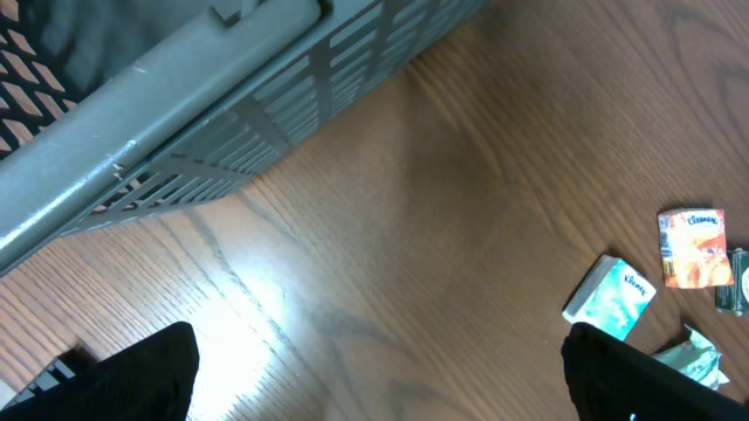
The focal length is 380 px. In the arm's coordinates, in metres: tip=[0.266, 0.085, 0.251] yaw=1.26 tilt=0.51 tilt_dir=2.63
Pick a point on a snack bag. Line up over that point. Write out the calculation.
Snack bag: at (693, 227)
Going straight down, the gripper lands at: (344, 259)
Error right in the picture ≈ 0.325 m
Error up in the picture ≈ 0.034 m
Picture right, in the arm's axes = (cos(yaw), sin(yaw)) = (cos(1.26), sin(1.26)) = (0.306, 0.952)
Picture up, in the arm's axes = (-sin(yaw), cos(yaw)) = (-0.952, 0.306)
Move = error right * picture right + error up * picture up = 0.325 * (0.306, 0.952) + 0.034 * (-0.952, 0.306) = (0.067, 0.320) m
New position = tip + move = (0.266, 0.085) + (0.067, 0.320) = (0.333, 0.405) m
Length of the move = sqrt(0.067^2 + 0.320^2) = 0.327 m
Lined up before the move (within 0.02 m)? 0.327 >= 0.02, so no
